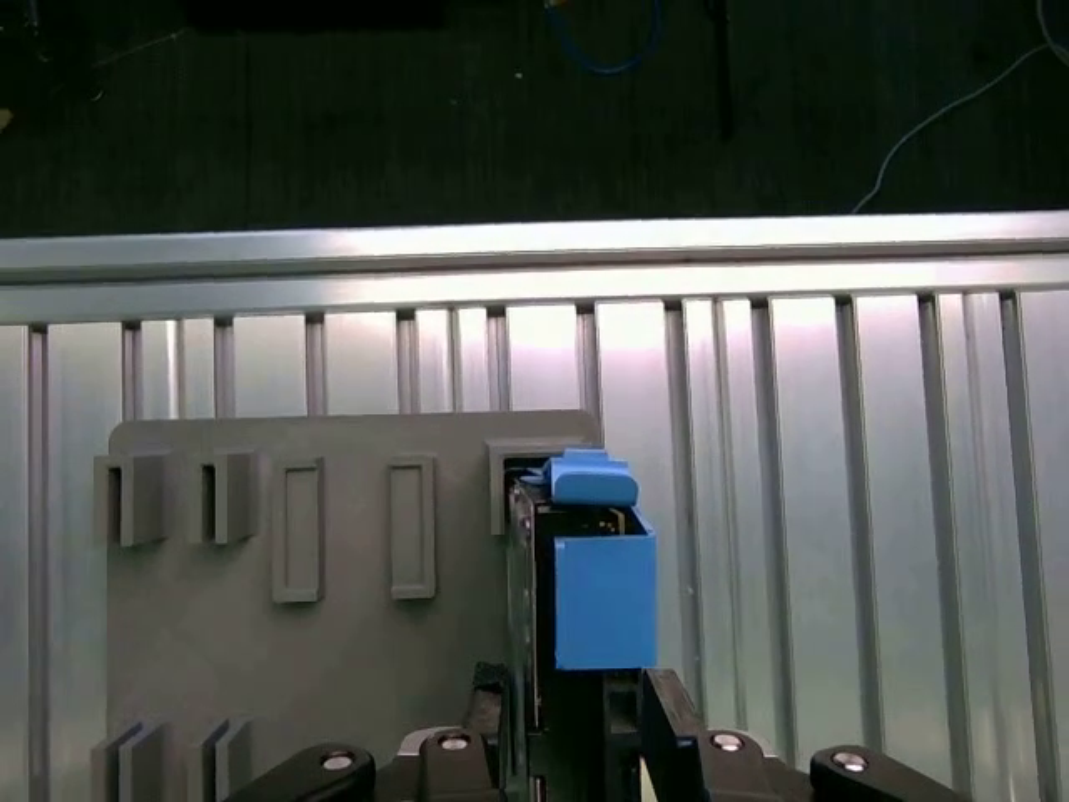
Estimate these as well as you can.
Q: 3.1 cm of clearance, enough for the blue block near (607, 575)? True or false?
A: True
Q: How far away does the blue block near (607, 575) sit from the point where this was shot in centimetres? Digits only.
A: 13.1
